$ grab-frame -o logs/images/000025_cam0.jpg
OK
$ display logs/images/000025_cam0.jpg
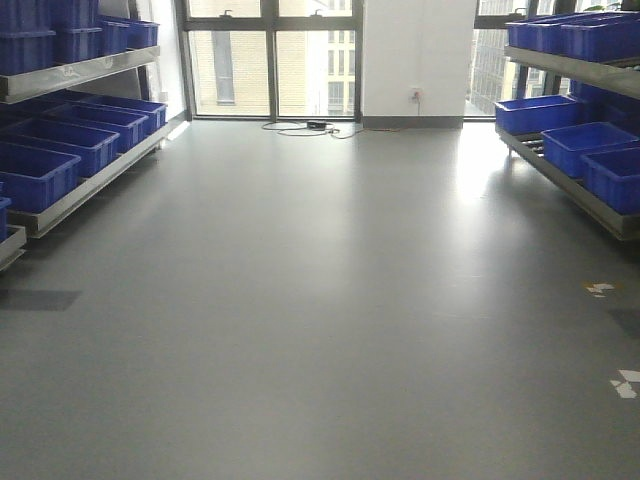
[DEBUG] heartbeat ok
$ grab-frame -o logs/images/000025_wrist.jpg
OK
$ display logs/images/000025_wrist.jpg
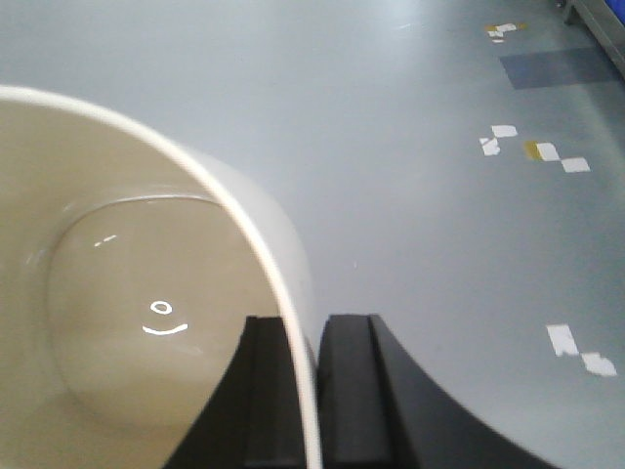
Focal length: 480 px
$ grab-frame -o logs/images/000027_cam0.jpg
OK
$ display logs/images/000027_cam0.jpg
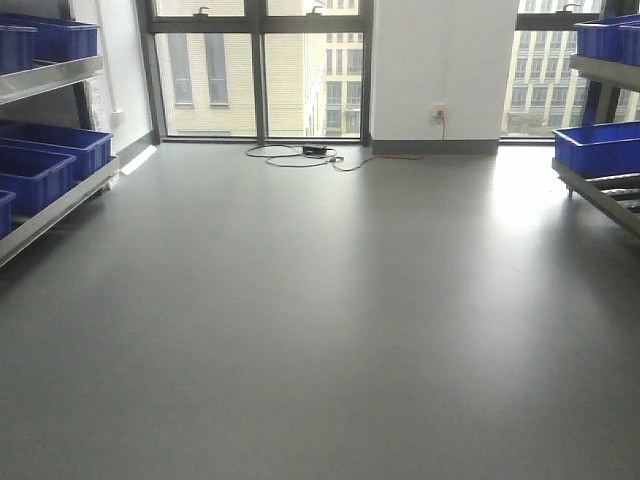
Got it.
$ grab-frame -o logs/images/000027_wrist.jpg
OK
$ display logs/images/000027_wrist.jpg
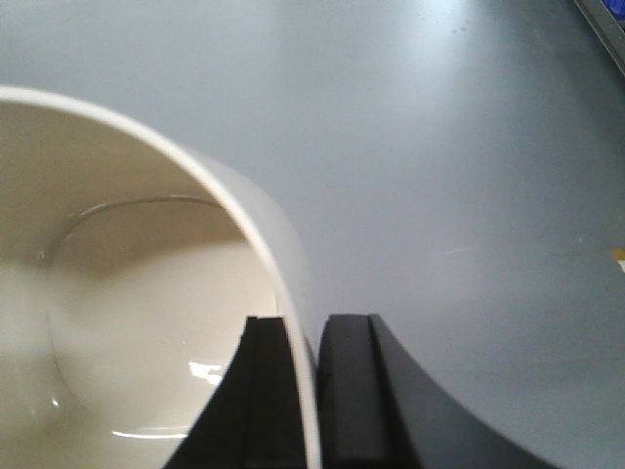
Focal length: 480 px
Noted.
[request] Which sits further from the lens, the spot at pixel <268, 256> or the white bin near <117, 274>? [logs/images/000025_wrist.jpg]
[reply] The white bin near <117, 274>.
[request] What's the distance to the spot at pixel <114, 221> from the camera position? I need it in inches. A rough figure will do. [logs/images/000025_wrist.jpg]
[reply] 7 inches.
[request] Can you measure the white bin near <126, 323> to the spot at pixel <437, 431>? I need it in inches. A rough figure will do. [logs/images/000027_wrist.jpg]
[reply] 5 inches.
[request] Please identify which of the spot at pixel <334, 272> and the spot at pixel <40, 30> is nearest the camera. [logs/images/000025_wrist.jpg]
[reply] The spot at pixel <334, 272>.
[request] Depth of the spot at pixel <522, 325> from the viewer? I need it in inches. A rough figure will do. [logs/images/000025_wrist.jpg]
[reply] 44 inches.
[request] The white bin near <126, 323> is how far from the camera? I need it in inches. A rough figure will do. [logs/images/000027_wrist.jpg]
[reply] 7 inches.
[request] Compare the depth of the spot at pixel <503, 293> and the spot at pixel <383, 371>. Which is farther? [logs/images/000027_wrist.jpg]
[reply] The spot at pixel <503, 293>.
